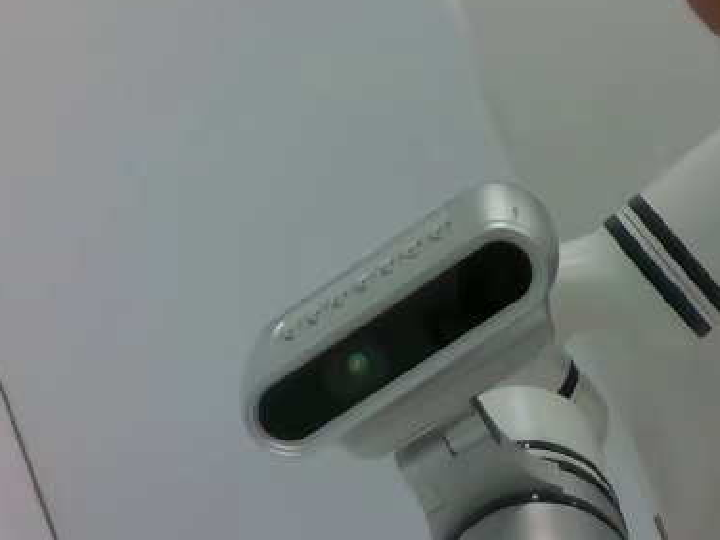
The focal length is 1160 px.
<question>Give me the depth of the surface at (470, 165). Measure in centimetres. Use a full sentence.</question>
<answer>The estimated depth of the surface at (470, 165) from the camera is 77.9 cm.</answer>
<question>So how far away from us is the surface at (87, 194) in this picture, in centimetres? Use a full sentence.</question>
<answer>The range from the camera to the surface at (87, 194) is 83.1 cm.</answer>
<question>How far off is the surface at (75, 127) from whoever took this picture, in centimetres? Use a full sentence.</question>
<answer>The camera sees the surface at (75, 127) at a depth of 83.4 cm.</answer>
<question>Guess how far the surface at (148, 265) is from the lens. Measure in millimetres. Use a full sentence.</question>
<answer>Along the camera's viewing axis, the surface at (148, 265) is 821 mm out.</answer>
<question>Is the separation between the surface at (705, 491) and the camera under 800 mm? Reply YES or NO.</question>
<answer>NO</answer>
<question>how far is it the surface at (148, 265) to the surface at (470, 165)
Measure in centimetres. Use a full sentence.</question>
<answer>The actual distance between the surface at (148, 265) and the surface at (470, 165) is close to 23.5 cm.</answer>
